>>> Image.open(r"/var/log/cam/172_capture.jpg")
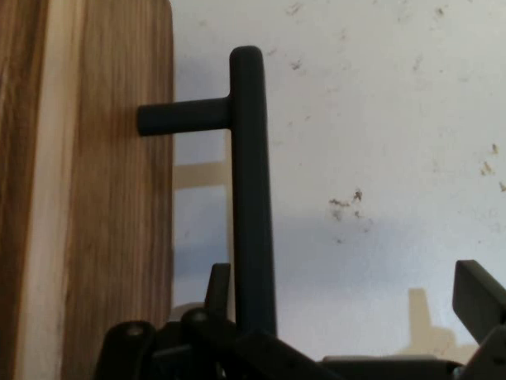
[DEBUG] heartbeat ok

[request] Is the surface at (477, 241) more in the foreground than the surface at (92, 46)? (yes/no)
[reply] no
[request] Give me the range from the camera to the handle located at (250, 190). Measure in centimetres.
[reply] 19.5
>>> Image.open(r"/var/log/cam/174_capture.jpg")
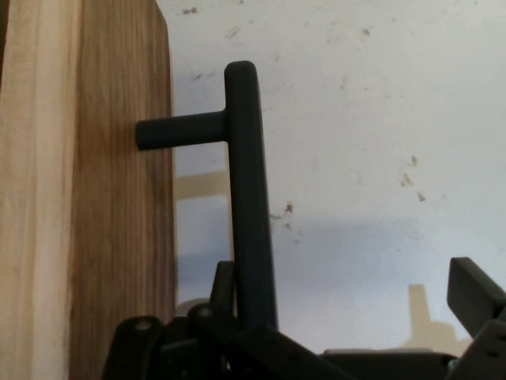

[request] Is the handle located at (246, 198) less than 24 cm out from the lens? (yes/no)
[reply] yes
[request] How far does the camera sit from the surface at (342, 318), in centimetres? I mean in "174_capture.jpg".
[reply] 24.0
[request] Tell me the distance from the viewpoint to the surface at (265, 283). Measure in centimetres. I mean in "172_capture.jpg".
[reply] 18.3
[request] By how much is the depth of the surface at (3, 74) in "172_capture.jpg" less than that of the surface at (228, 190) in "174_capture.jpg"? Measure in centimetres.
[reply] 12.1
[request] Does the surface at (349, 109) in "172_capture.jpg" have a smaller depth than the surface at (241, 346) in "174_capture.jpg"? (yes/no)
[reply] no
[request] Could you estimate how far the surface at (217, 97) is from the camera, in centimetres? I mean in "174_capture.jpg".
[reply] 29.2
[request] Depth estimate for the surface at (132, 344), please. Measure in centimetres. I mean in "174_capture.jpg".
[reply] 11.2
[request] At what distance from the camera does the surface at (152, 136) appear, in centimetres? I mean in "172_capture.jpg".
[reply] 23.5
